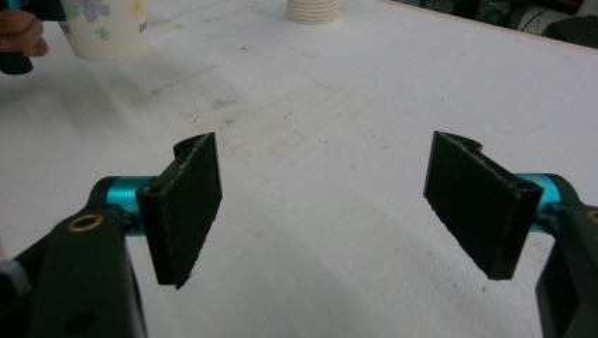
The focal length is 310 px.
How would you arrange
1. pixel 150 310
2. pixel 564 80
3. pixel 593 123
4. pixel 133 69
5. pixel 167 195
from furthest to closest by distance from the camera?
pixel 133 69
pixel 564 80
pixel 593 123
pixel 150 310
pixel 167 195

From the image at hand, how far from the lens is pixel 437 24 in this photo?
0.388 metres

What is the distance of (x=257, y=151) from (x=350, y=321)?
0.132m

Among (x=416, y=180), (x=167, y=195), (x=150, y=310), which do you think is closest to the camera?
(x=167, y=195)

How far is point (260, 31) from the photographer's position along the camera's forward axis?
1.282 feet

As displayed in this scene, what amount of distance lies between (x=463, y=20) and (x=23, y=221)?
49.7 cm

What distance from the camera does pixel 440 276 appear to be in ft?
0.510

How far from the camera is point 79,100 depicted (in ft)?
0.944

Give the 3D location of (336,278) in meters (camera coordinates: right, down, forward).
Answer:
(0.020, 0.056, 0.157)

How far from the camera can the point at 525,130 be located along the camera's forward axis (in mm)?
234

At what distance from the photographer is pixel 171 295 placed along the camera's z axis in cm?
15.4

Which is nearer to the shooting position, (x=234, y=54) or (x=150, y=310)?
(x=150, y=310)

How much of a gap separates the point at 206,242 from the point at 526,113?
0.266 metres

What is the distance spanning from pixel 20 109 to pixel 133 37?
0.516 ft

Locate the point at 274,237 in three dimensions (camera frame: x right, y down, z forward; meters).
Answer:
(-0.014, 0.039, 0.176)

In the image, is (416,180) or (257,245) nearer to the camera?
(257,245)

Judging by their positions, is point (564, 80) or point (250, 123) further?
point (564, 80)

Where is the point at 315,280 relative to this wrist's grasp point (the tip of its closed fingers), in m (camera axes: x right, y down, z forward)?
(0.000, 0.049, 0.044)

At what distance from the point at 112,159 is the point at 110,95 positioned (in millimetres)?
100

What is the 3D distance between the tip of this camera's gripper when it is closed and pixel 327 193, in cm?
8.5

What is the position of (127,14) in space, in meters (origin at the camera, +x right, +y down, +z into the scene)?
(-0.116, -0.106, 0.207)

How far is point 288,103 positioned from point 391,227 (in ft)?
0.478

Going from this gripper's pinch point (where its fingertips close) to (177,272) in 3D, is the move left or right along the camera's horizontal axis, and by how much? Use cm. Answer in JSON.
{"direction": "left", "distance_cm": 4.0}

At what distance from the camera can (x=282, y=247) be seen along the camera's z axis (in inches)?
6.72

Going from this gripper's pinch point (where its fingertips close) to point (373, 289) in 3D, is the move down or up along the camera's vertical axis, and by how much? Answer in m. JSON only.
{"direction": "down", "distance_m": 0.052}

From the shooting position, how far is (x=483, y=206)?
0.272 feet

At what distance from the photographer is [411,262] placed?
162 mm
